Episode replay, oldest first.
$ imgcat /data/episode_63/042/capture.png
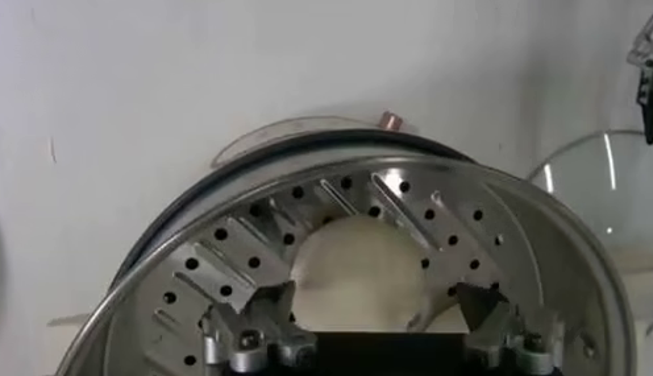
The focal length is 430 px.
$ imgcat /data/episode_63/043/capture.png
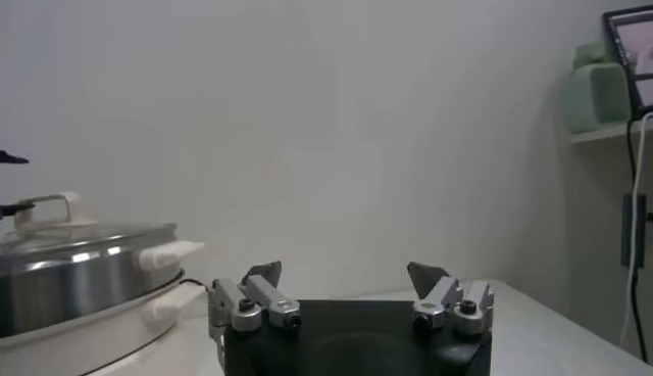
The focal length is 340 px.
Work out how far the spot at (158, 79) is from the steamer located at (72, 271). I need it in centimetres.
53.0

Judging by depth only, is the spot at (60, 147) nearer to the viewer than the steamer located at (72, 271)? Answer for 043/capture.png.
no

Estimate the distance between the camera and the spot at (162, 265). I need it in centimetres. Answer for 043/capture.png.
38.5

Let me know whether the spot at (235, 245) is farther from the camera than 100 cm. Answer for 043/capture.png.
no

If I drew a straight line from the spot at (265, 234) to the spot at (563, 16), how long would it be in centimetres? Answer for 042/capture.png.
35.5

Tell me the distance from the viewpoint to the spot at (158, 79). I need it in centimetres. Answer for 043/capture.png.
72.6

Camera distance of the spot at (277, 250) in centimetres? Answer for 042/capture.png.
24.7

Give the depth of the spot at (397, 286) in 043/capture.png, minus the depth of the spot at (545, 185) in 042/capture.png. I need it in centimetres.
29.9

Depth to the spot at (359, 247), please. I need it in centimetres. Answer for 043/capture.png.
73.2

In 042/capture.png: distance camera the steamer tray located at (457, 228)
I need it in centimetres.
26.5

